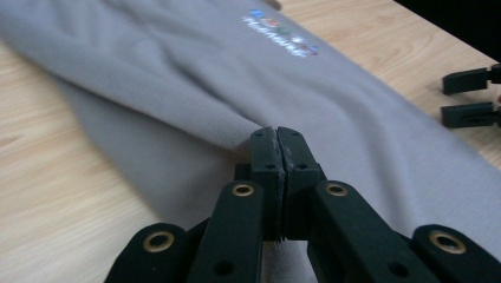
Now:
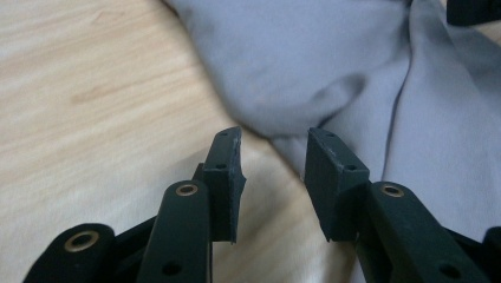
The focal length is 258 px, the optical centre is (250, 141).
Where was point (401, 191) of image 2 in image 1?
on the gripper
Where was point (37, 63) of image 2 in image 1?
[69, 137]
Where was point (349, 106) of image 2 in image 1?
hidden
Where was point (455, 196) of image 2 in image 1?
hidden
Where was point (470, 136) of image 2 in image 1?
[388, 199]
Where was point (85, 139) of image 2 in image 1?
[104, 199]
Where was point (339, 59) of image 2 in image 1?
hidden
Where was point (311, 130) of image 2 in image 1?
on the gripper
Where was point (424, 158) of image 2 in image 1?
hidden
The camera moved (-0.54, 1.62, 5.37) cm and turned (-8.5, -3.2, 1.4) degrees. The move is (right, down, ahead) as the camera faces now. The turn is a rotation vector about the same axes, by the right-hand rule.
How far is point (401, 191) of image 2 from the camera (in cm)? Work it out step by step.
In image 1: it moves with the camera, so can't triangulate
Depth ≈ 6.9 cm
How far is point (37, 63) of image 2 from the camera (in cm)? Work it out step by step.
In image 1: (69, 137)
Lens distortion: small
Without the rotation = (69, 137) rotated by (8.5, 3.2, -1.4) degrees = (87, 103)
Disparity in x = 87 - 37 = 50 px
Pixels from centre = 87 - 250 = -163 px
Depth = (focal length * move right - pixels from centre * move ahead) / disparity = (258 * (-0.54) - (-163) * 5.37) / 50 = (-139.32 - (-875.31)) / 50 = 735.99 / 50 = 14.7 cm
